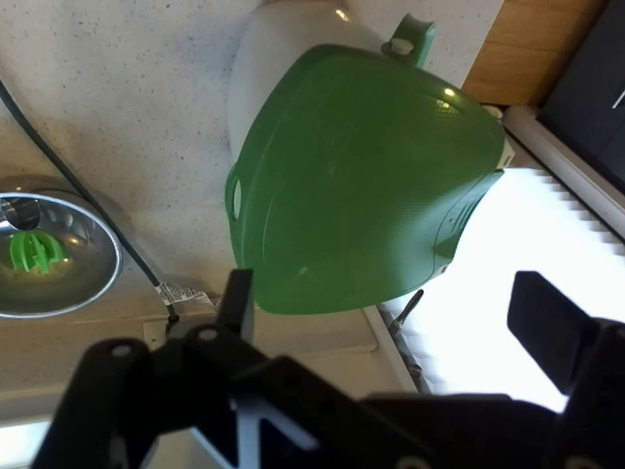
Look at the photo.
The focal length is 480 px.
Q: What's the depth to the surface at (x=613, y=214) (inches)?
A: 63.1 in.
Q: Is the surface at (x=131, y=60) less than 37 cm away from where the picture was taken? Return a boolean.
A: False
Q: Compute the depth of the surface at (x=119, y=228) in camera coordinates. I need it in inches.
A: 24.5 in.
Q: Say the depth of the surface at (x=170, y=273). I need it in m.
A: 0.712 m.
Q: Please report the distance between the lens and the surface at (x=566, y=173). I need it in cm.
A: 179.1 cm.
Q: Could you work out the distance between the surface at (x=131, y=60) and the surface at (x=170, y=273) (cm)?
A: 33.5 cm.
